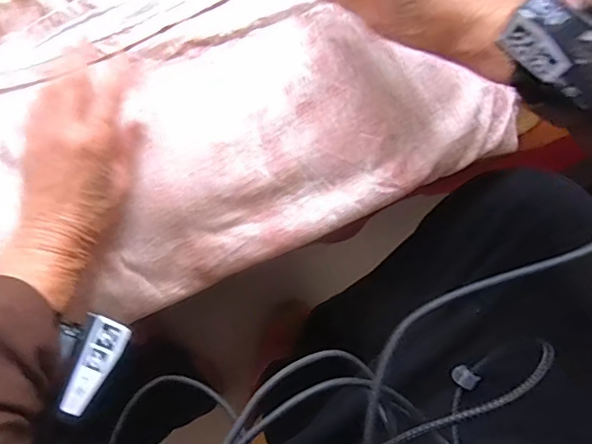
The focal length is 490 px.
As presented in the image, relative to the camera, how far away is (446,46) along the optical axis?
34.4 cm

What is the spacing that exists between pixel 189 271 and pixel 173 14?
21.4 centimetres

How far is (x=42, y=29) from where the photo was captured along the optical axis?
0.375 m

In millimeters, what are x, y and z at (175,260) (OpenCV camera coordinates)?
(-99, 31, 387)

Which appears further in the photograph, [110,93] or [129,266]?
[129,266]

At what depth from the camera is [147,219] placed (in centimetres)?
37.0

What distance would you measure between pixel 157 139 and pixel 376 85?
0.599ft

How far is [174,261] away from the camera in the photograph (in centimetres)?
38.7

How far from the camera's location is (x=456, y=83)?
0.435 meters

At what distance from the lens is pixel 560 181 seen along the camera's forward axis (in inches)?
18.37

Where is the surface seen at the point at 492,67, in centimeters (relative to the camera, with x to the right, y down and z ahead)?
(12.0, -9.8, 33.9)

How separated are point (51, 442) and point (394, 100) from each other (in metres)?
0.358

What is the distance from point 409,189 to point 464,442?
19.9 cm

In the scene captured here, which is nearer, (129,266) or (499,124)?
(129,266)

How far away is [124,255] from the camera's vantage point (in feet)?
1.216

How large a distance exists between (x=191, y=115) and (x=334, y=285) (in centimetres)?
47.6

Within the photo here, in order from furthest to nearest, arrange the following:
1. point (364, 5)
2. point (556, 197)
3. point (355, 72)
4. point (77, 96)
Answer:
point (556, 197) > point (355, 72) > point (364, 5) > point (77, 96)

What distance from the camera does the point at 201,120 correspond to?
0.381m

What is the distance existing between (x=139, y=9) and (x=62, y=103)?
123 mm

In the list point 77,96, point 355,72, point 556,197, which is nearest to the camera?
point 77,96

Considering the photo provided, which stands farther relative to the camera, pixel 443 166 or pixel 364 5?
pixel 443 166

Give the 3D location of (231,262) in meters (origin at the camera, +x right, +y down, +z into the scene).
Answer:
(-0.056, 0.033, 0.401)

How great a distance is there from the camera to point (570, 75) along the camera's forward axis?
0.287 meters
